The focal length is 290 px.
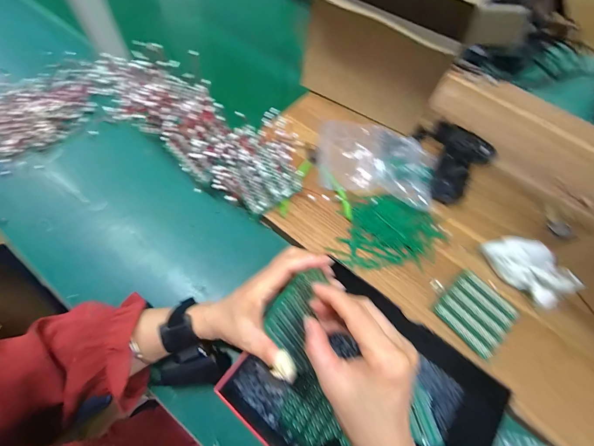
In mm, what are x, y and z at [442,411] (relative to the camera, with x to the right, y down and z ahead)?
(174, 225, 347)

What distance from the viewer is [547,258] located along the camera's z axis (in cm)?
39.0

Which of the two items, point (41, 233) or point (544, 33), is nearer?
point (41, 233)

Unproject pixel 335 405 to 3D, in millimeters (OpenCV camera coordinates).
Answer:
(28, 130, 206)

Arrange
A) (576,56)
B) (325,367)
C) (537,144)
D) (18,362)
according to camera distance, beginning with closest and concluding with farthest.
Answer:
(325,367) → (18,362) → (537,144) → (576,56)

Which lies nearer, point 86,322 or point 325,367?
point 325,367

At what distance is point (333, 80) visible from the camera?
0.53 m

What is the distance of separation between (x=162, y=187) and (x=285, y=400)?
14.08 inches

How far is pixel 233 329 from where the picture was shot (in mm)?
282

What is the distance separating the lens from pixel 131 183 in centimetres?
46.8

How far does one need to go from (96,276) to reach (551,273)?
1.995ft

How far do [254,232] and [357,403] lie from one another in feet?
0.96

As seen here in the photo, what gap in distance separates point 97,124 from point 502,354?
28.81 inches

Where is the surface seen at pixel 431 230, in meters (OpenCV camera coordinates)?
(0.206, 0.011, 0.441)

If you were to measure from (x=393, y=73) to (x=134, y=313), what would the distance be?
1.686 ft

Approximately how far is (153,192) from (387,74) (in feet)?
1.41

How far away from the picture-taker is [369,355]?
0.656 feet

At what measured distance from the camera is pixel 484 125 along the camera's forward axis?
0.56 metres

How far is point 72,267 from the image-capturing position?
40.4 centimetres

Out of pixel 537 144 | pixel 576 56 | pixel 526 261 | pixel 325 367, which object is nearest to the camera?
pixel 325 367

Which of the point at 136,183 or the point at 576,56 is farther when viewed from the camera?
the point at 576,56

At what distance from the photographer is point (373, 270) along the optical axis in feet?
1.33

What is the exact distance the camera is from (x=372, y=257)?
41.3 centimetres
